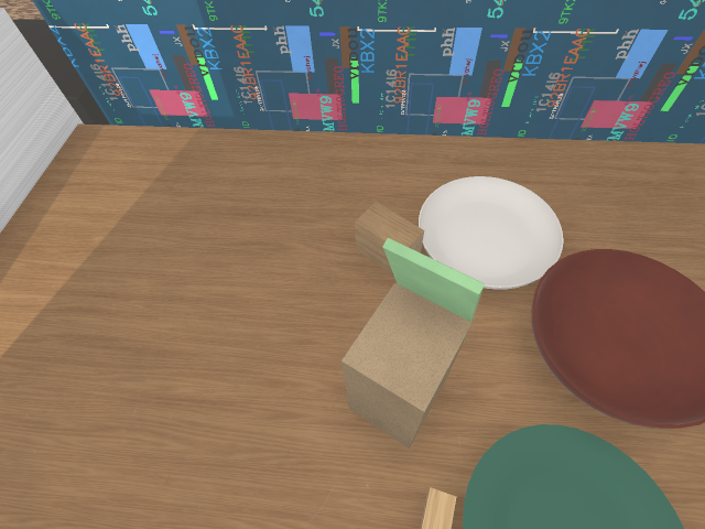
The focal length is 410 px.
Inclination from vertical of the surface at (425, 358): 90°
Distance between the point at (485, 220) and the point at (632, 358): 24.4cm
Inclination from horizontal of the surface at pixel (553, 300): 44°
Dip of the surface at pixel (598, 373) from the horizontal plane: 1°
